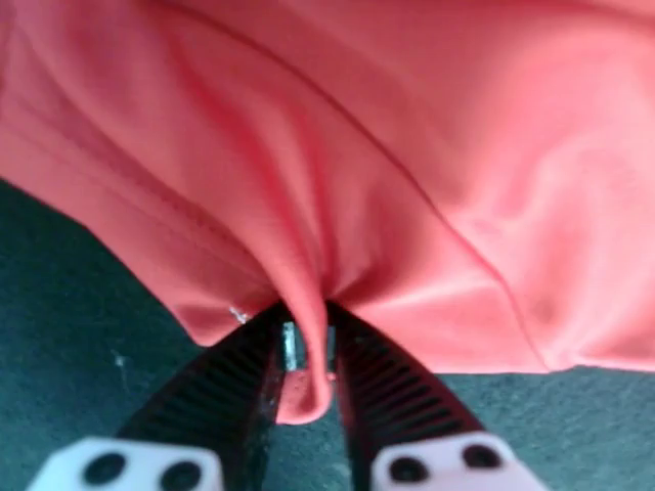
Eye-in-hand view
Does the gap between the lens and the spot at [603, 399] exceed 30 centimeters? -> no
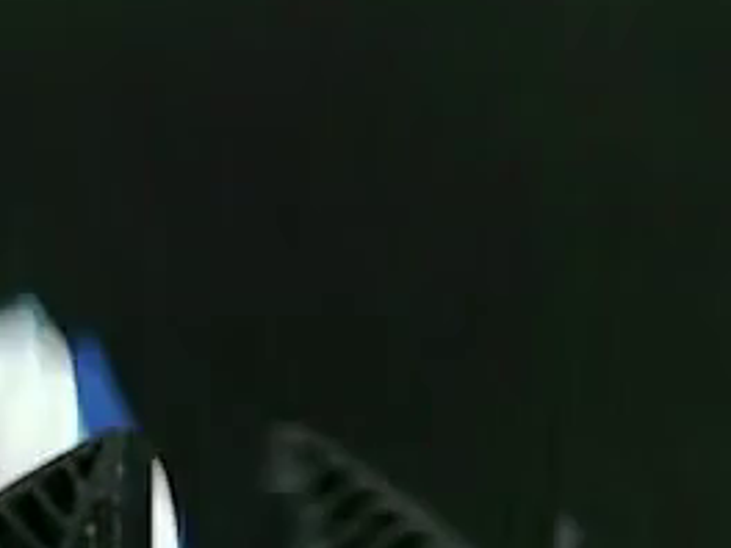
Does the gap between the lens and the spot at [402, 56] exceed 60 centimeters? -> no
